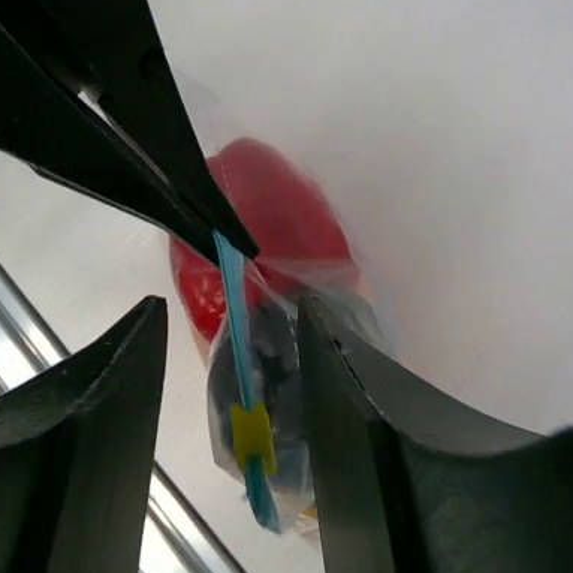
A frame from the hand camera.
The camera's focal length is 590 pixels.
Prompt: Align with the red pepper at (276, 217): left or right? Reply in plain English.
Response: For the red pepper at (276, 217), it's right.

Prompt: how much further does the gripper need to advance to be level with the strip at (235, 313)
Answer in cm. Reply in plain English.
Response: Roughly 0.9 centimeters.

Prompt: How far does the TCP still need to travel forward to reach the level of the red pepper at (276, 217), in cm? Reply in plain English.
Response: Estimated 5.9 centimeters.

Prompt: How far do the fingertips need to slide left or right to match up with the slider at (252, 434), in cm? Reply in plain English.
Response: Close to 0.5 centimeters to the right.

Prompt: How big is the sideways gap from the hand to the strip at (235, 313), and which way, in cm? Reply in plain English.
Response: Approximately 0.1 centimeters to the right.

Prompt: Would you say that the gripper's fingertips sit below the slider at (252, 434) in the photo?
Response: No.

